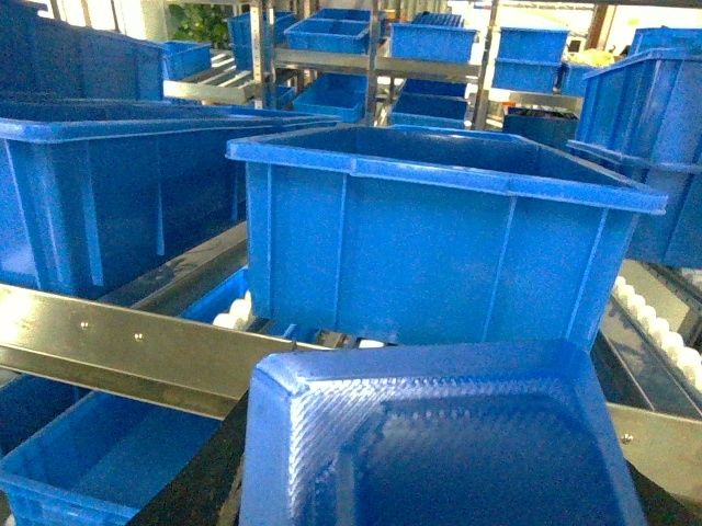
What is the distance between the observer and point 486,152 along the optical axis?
2.487ft

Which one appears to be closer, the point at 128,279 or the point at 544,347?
the point at 544,347

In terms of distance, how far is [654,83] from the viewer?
67.3 centimetres

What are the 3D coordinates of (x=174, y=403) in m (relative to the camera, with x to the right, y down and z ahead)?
(-0.174, 0.123, 0.415)

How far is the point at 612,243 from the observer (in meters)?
0.336

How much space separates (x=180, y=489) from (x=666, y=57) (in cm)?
82.0

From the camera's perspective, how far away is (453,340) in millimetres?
394

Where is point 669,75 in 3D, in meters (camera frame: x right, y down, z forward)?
(0.465, -0.299, 0.663)

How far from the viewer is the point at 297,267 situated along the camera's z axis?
16.09 inches

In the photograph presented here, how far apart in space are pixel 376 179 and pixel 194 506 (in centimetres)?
31.5

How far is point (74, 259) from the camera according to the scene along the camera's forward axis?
41.2 cm

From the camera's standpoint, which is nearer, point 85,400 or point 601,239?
point 601,239

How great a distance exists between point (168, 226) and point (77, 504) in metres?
0.441

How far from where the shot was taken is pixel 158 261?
0.516 m

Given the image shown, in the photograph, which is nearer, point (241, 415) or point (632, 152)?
point (241, 415)

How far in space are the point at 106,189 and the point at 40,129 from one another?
0.076 meters

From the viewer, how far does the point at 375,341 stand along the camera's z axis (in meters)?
0.414

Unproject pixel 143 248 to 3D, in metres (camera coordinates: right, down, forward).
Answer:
(-0.239, -0.028, 0.487)

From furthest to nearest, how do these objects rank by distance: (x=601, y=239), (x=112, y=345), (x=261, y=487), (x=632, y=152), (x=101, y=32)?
(x=101, y=32) → (x=632, y=152) → (x=112, y=345) → (x=601, y=239) → (x=261, y=487)

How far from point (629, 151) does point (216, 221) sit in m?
0.666

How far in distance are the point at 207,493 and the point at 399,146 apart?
2.551 ft

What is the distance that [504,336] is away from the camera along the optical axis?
0.380m

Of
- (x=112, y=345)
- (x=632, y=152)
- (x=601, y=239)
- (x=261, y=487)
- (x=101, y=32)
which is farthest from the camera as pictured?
(x=101, y=32)
